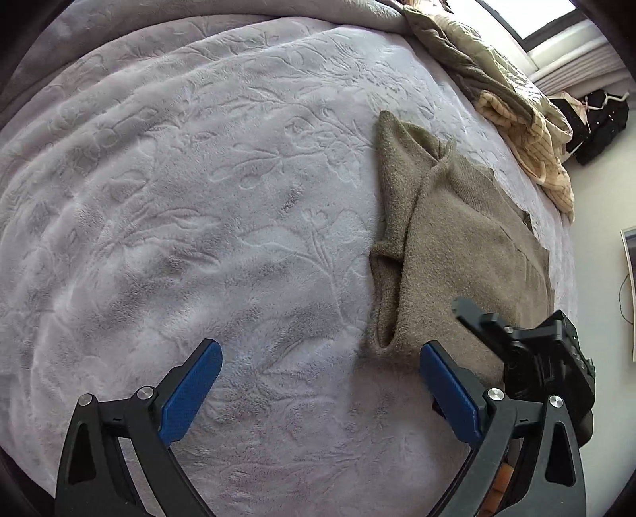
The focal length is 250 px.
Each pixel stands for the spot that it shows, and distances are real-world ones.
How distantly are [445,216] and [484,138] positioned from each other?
0.894ft

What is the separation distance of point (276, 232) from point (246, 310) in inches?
2.08

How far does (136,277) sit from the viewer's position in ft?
0.377

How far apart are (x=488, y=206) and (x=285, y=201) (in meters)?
0.260

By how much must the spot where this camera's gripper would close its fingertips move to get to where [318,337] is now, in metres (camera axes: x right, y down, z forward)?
(0.000, 0.007, 0.022)

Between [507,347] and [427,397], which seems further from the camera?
[427,397]

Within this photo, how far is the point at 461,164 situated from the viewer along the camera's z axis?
252mm

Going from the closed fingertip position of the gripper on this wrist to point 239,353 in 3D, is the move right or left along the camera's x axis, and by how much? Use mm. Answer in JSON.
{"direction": "left", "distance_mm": 46}

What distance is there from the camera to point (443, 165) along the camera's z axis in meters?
0.221

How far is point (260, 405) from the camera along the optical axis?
12.7cm

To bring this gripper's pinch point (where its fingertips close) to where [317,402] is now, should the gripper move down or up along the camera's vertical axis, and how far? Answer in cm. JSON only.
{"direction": "down", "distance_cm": 4.9}

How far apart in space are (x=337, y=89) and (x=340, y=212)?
14.7cm

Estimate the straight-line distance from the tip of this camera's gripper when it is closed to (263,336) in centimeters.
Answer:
3.4

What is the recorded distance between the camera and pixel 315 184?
174mm

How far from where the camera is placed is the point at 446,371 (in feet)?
0.274

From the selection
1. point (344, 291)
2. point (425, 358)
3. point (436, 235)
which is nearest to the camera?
point (425, 358)

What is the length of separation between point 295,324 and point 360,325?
4.8 cm

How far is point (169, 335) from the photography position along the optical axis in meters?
0.117

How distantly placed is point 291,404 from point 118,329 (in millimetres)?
114

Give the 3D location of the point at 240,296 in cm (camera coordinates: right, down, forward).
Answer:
(-4.6, 1.4, 13.8)

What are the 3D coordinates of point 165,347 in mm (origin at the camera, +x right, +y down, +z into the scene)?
(-87, 43, 114)

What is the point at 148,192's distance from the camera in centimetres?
12.5

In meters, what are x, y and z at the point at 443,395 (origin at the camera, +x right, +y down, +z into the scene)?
(0.050, 0.050, 0.082)

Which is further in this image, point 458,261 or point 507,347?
point 458,261

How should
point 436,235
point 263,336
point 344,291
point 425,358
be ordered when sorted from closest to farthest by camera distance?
point 425,358 → point 263,336 → point 344,291 → point 436,235

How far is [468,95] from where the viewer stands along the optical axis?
345mm
